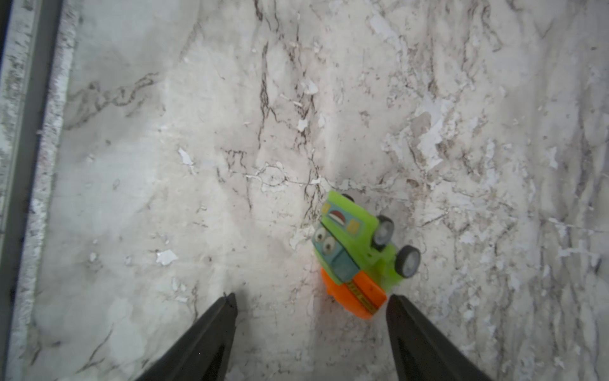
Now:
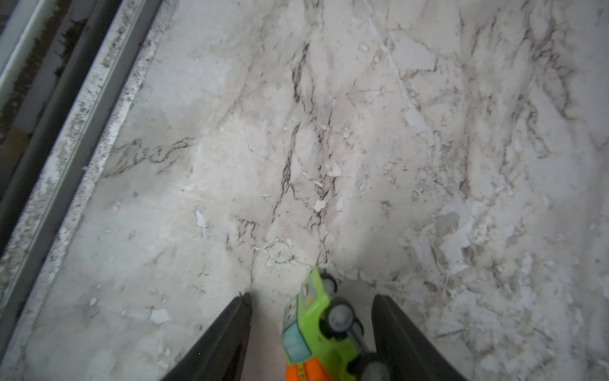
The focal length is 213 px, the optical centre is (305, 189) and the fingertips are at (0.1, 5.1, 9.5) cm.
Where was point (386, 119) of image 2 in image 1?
[353, 28]
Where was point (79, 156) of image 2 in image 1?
[28, 119]
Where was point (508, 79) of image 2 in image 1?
out of view
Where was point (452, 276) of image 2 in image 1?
[430, 170]
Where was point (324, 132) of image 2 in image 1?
[295, 49]
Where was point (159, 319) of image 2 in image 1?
[166, 260]
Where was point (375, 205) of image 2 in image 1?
[355, 117]
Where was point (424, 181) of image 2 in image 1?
[396, 87]
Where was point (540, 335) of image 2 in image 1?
[504, 207]
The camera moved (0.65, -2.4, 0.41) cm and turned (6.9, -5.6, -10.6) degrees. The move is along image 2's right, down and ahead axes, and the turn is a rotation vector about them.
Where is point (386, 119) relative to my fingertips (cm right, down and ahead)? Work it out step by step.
In image 1: (353, 28)
Lens distortion: small, but non-square pixels can throw off triangulation
Depth ≈ 11.4 cm
Right of the camera ≈ 4.3 cm
Down from the camera ≈ -3.5 cm
Offset = (right, down, depth) − fingertips = (4.3, -3.5, 11.4) − (0.1, 5.1, 9.5) = (4.2, -8.6, 1.9) cm
Is that point where the fingertips would close? no
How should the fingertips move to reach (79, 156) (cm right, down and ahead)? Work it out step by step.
In image 1: (28, 119)
Lens distortion: small
Without the rotation = (28, 119) rotated by (-6.9, 5.6, 10.6) degrees = (99, 112)
Parallax in y = 112 − 156 = -44 px
Pixels from centre = 112 − 189 = -77 px
Depth = (focal length × move down − pixels from centre × move ahead) ÷ parallax = (213 × (-2.4) − (-77) × 0.41) ÷ (-44) = (-511.2 − (-31.57)) ÷ (-44) = -479.63 ÷ (-44) = 10.9 cm
Right of the camera = (x − centre x) × depth ÷ focal length = (79 − 305) × 10.9 ÷ 213 = -11.6 cm
Down from the camera = (y − centre y) × depth ÷ focal length = (156 − 189) × 10.9 ÷ 213 = -1.7 cm
Offset = (right, down, depth) − fingertips = (-11.6, -1.7, 10.9) − (0.1, 5.1, 9.5) = (-11.7, -6.8, 1.4) cm
Is that point where the fingertips would close? no
